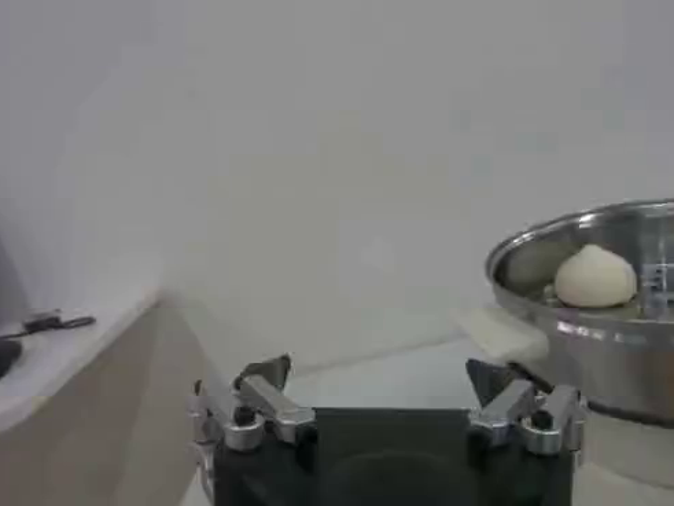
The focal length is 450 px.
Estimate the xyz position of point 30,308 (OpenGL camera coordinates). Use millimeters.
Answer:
(-503, -92, -768)

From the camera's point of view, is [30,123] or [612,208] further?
[30,123]

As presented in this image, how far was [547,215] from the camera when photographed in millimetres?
697

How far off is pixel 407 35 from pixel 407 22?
0.02 meters

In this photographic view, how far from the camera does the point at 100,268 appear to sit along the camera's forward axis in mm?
750

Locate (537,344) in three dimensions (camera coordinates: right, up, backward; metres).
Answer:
(0.145, -0.066, -0.319)

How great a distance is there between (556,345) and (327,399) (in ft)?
1.39

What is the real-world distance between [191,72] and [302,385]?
50.2 cm

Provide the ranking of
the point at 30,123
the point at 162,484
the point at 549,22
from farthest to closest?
1. the point at 162,484
2. the point at 30,123
3. the point at 549,22

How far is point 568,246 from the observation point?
48.1 centimetres

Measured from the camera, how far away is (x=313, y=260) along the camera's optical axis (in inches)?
28.77

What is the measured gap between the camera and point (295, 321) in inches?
29.65

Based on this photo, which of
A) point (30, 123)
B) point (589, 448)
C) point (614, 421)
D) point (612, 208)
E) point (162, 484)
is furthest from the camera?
point (162, 484)

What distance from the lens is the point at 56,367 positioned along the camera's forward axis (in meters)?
0.49

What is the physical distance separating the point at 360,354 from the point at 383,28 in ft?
1.65

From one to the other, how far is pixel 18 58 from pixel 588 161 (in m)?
0.86

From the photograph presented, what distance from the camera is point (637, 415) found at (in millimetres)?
282

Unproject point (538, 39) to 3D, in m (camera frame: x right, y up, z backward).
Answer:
(0.287, 0.304, -0.630)

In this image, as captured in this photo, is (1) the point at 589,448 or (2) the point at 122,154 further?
(2) the point at 122,154

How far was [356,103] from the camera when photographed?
673mm

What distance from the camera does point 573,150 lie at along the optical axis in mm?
669

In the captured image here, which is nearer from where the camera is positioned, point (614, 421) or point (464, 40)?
point (614, 421)

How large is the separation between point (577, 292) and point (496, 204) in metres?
0.28
